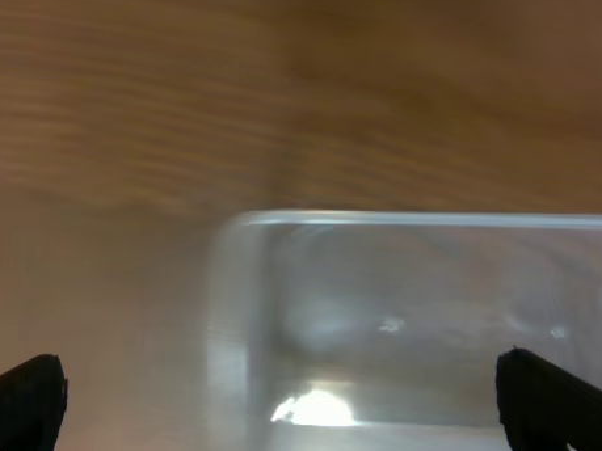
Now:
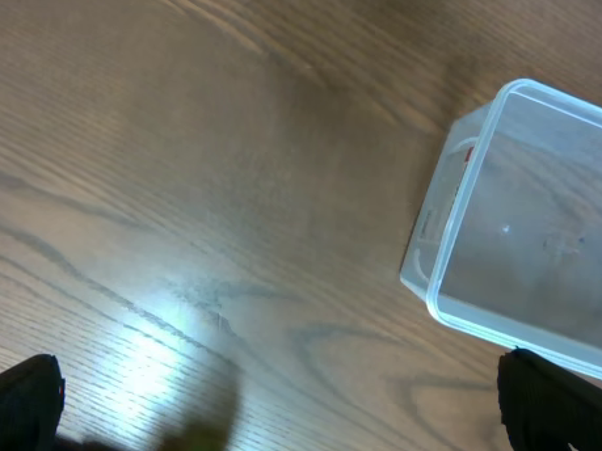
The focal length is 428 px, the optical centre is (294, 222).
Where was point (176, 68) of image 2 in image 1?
[69, 245]
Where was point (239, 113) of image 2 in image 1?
[148, 274]
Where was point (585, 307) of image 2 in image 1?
out of view
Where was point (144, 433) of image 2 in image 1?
out of view
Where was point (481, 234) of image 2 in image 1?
[476, 335]
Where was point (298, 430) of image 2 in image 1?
out of view
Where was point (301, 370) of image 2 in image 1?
out of view
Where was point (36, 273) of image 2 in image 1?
out of view
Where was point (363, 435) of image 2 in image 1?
out of view
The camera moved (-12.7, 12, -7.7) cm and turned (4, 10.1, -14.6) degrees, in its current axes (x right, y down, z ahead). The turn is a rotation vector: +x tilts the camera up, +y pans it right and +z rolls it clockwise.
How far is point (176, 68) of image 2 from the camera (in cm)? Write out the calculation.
In image 1: (69, 245)
Lens distortion: small
Without the rotation = (69, 245) rotated by (-4, -10.1, 14.6) degrees = (-40, 204)
Parallax in x = -40 − 176 = -216 px
Pixels from centre = -40 − 294 = -334 px
Depth = (focal length × move right − pixels from centre × move ahead) ÷ parallax = (428 × (-12.7) − (-334) × (-7.7)) ÷ (-216) = (-5435.6 − 2571.8) ÷ (-216) = -8007.4 ÷ (-216) = 37.1 cm
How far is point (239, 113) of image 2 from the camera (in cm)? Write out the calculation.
In image 1: (148, 274)
Lens distortion: small
Without the rotation = (148, 274) rotated by (-4, -10.1, 14.6) degrees = (43, 258)
Parallax in x = 43 − 239 = -196 px
Pixels from centre = 43 − 294 = -251 px
Depth = (focal length × move right − pixels from centre × move ahead) ÷ parallax = (428 × (-12.7) − (-251) × (-7.7)) ÷ (-196) = (-5435.6 − 1932.7) ÷ (-196) = -7368.3 ÷ (-196) = 37.6 cm
